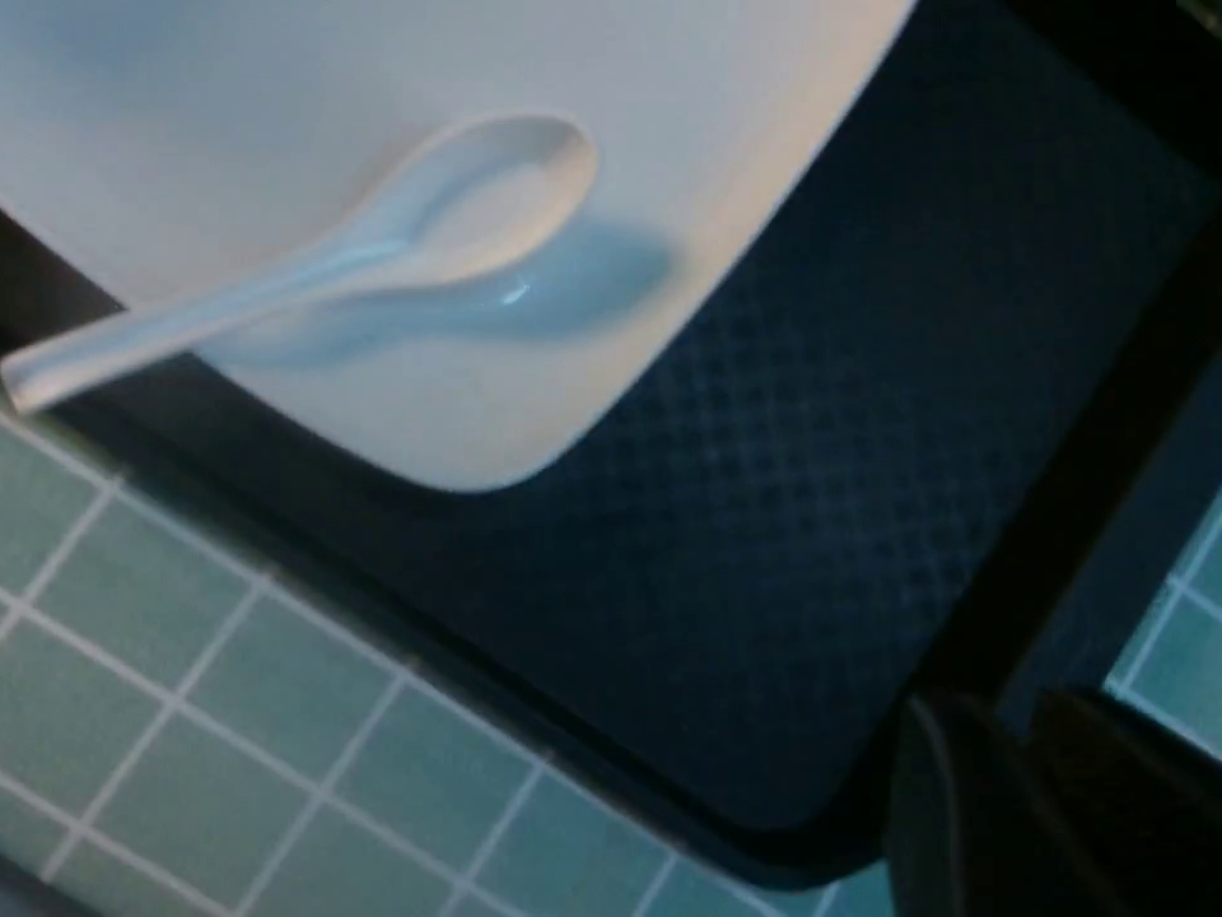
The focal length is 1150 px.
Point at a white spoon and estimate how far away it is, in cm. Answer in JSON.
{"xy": [483, 192], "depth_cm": 31.6}
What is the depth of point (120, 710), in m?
0.310
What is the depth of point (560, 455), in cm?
30.6
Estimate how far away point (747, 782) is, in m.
0.335
